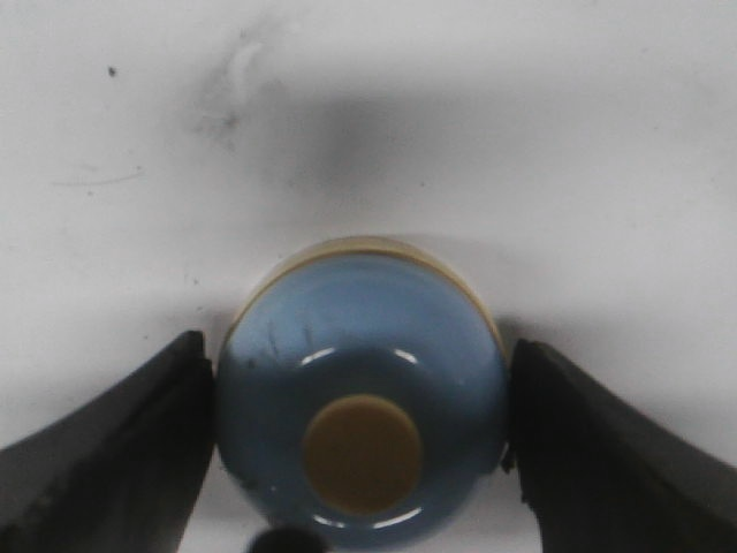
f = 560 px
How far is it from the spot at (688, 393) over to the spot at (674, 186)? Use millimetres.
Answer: 51 mm
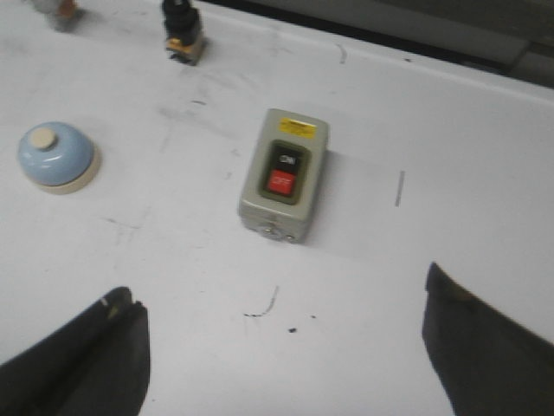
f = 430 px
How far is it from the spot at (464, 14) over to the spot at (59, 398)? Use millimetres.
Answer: 435 mm
